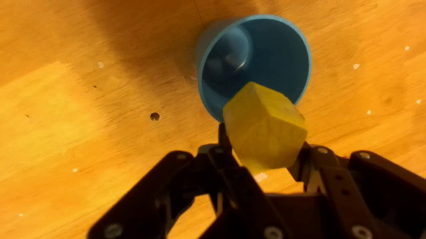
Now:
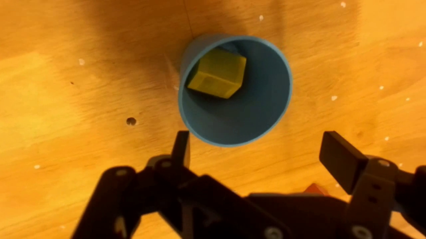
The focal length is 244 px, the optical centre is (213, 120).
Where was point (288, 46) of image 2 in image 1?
[301, 19]
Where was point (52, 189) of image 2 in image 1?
[91, 189]
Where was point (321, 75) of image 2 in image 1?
[340, 44]
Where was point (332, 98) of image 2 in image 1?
[355, 66]
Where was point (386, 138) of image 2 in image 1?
[418, 101]
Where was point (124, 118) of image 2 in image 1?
[147, 114]
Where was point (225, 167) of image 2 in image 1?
hidden
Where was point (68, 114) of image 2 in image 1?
[95, 117]
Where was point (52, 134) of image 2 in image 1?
[83, 138]
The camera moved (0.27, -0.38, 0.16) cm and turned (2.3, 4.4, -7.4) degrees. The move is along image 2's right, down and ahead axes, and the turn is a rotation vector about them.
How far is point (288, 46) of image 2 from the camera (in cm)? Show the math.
Match in image 1: (301, 19)
Lens distortion: small
Corrected for the turn = (301, 19) rotated by (-2.3, -4.4, 7.4) degrees = (290, 43)
Parallax in y = 43 - 46 = -3 px, too small to triangulate
Depth ~ 24.4 cm
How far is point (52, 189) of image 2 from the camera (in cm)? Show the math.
Match in image 1: (91, 189)
Lens distortion: small
Corrected for the turn = (91, 189) rotated by (-2.3, -4.4, 7.4) degrees = (56, 184)
Parallax in y = 184 - 189 = -5 px, too small to triangulate
Depth ~ 25.7 cm
